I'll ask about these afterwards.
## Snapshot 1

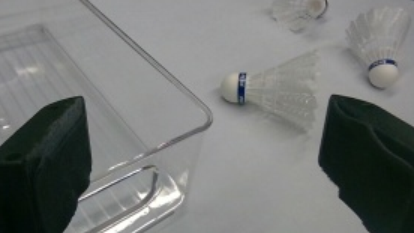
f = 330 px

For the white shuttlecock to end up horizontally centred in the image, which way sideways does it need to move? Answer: left
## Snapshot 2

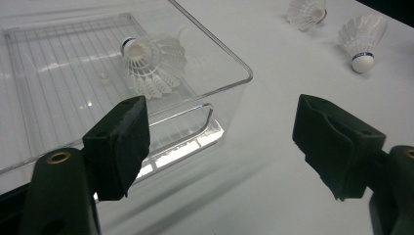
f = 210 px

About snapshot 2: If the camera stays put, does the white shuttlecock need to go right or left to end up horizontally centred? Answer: left
